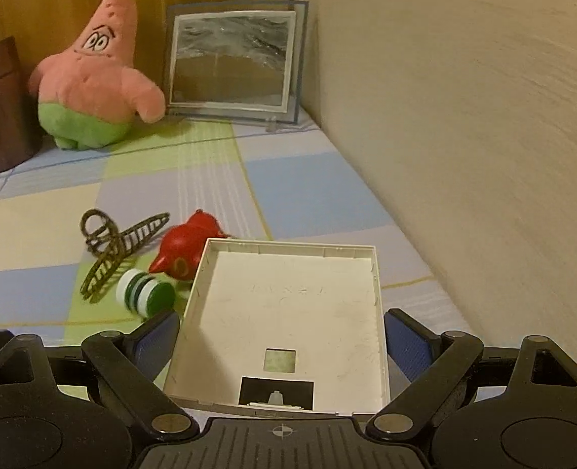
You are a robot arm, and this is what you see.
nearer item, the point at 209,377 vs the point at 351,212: the point at 209,377
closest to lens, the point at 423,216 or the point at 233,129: the point at 423,216
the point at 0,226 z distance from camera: 35cm
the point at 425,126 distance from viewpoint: 28cm
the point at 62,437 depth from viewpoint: 5cm
